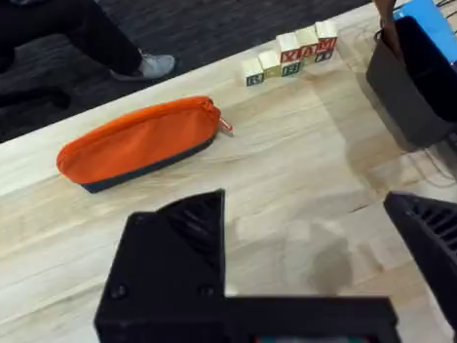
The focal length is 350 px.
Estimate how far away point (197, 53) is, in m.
1.630
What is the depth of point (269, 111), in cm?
56.8
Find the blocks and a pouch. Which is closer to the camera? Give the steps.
Blocks: pixel (292, 55), depth ≈ 54.6 cm
Pouch: pixel (142, 142), depth ≈ 49.0 cm
Depths: 49.0 < 54.6
Answer: pouch
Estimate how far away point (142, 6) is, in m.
1.733
